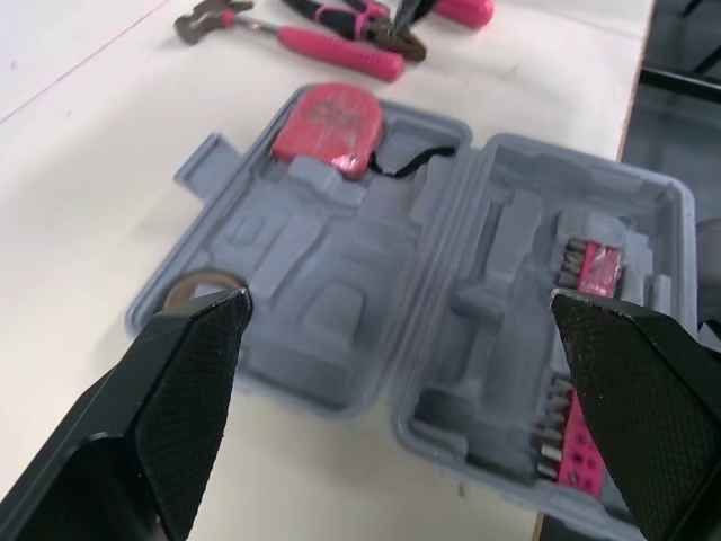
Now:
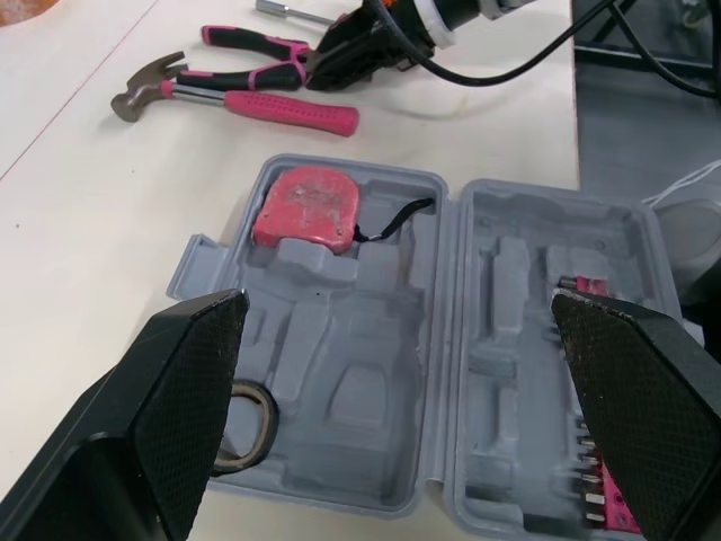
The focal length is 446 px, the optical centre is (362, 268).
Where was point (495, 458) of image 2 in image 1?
[458, 397]
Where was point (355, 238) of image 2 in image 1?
[369, 168]
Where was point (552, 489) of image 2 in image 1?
[510, 440]
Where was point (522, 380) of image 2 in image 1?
[504, 329]
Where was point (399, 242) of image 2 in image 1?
[411, 181]
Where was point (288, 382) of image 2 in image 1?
[266, 280]
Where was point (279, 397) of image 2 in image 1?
[254, 292]
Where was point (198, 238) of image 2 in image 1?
[215, 136]
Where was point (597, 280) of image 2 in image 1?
[610, 246]
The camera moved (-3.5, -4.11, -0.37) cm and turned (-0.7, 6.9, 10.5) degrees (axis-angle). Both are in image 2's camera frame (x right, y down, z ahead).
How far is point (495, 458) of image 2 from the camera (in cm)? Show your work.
Same point in image 1: (458, 397)
Lens distortion: small
Corrected for the turn = (458, 397) rotated by (0.7, -6.9, -10.5) degrees = (424, 374)
Shift in y = 374 - 458 = -84 px
Pixels from centre = 374 - 268 = 106 px
Depth = (focal length · move down - pixels from centre · move ahead) / shift = (446 · (-4.11) - 106 · (-0.37)) / (-84) = (-1833.06 - (-39.22)) / (-84) = -1793.84 / (-84) = 21.4 cm
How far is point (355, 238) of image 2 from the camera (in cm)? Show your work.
Same point in image 1: (369, 168)
Lens distortion: small
Corrected for the turn = (369, 168) rotated by (0.7, -6.9, -10.5) degrees = (296, 167)
Shift in y = 167 - 238 = -71 px
Pixels from centre = 167 - 268 = -101 px
Depth = (focal length · move down - pixels from centre · move ahead) / shift = (446 · (-4.11) - (-101) · (-0.37)) / (-71) = (-1833.06 - 37.37) / (-71) = -1870.43 / (-71) = 26.3 cm
